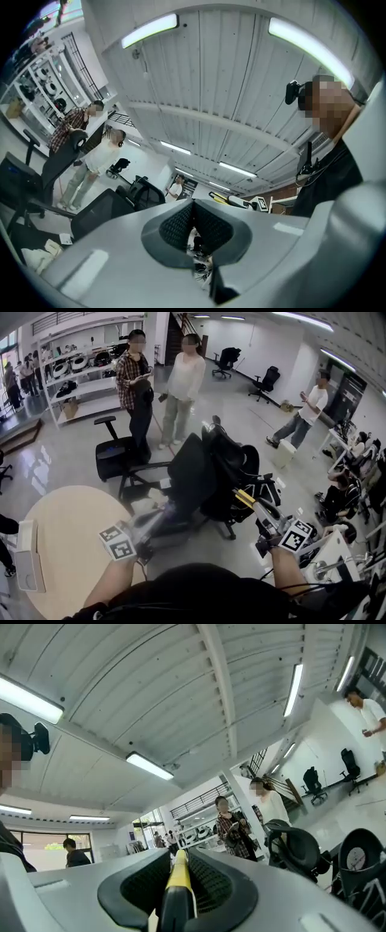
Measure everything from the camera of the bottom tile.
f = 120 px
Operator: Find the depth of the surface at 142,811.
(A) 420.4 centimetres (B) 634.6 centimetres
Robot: (A) 420.4 centimetres
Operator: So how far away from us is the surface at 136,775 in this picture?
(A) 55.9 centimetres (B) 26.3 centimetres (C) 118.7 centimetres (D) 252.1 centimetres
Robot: (D) 252.1 centimetres
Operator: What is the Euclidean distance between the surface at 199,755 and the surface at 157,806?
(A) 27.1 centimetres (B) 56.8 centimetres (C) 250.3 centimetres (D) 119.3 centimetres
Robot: (C) 250.3 centimetres
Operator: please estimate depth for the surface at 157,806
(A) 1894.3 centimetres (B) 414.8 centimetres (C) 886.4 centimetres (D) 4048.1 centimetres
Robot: (B) 414.8 centimetres
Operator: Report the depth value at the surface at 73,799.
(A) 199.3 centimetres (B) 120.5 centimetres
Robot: (A) 199.3 centimetres
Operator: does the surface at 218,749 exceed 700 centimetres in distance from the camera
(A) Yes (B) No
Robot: (B) No
